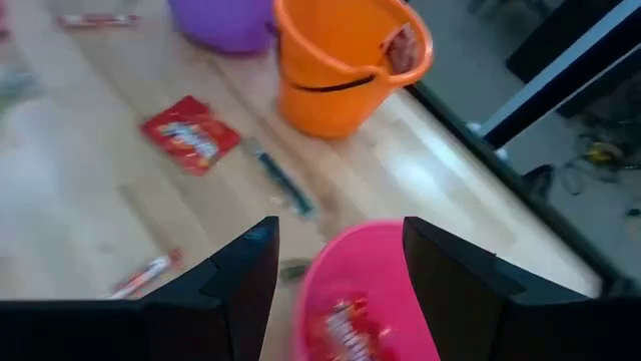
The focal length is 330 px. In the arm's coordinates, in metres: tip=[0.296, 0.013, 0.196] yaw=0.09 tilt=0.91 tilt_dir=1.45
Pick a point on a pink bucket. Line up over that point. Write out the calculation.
Pink bucket: pixel (359, 264)
Where the gripper would land: (267, 316)
Offset right in the picture ~ 0.067 m
Offset up in the picture ~ 0.037 m
Picture right, in the arm's axes = (cos(yaw), sin(yaw)) = (cos(0.09), sin(0.09)) = (0.996, 0.090)
Picture up, in the arm's axes = (-sin(yaw), cos(yaw)) = (-0.090, 0.996)
Move = offset right * picture right + offset up * picture up = 0.067 * (0.996, 0.090) + 0.037 * (-0.090, 0.996) = (0.063, 0.043) m
New position = tip + move = (0.296, 0.013) + (0.063, 0.043) = (0.359, 0.056) m
Distance to move = sqrt(0.063**2 + 0.043**2) = 0.076 m
Lined up before the move (within 0.02 m)? 0.076 >= 0.02, so no
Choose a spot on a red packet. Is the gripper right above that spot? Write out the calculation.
Red packet: pixel (194, 136)
Where the gripper would land: (267, 316)
Offset right in the picture ~ -0.094 m
Offset up in the picture ~ 0.177 m
Picture right, in the arm's axes = (cos(yaw), sin(yaw)) = (cos(0.09), sin(0.09)) = (0.996, 0.090)
Picture up, in the arm's axes = (-sin(yaw), cos(yaw)) = (-0.090, 0.996)
Move = offset right * picture right + offset up * picture up = -0.094 * (0.996, 0.090) + 0.177 * (-0.090, 0.996) = (-0.110, 0.168) m
New position = tip + move = (0.296, 0.013) + (-0.110, 0.168) = (0.186, 0.181) m
Distance to move = sqrt((-0.110)**2 + 0.168**2) = 0.201 m
Lined up (within 0.02 m)? 0.201 >= 0.02, so no
